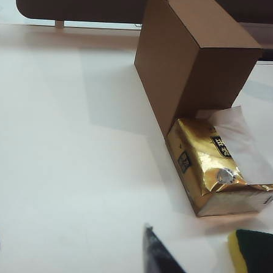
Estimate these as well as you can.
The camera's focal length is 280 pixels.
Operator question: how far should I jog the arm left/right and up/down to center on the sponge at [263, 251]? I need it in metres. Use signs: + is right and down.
0.201, 0.203
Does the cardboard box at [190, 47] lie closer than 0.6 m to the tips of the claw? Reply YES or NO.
YES
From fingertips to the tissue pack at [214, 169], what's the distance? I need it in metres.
0.312
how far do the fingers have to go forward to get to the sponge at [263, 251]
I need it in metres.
0.150
